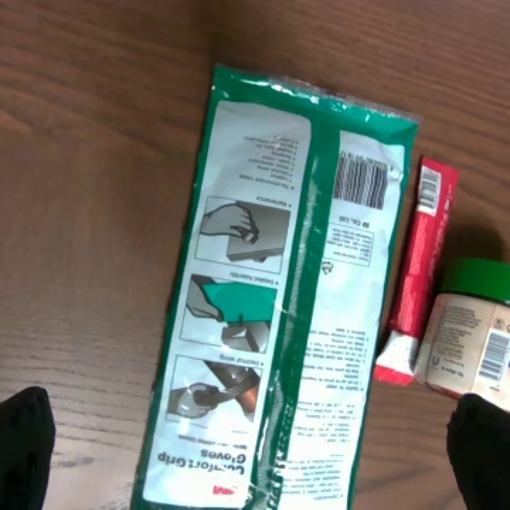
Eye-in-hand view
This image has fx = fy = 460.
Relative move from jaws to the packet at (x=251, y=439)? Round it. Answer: left: 0 centimetres, down: 14 centimetres and forward: 12 centimetres
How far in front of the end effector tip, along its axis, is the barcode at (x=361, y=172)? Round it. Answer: around 22 centimetres
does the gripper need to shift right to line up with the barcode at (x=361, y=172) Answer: yes
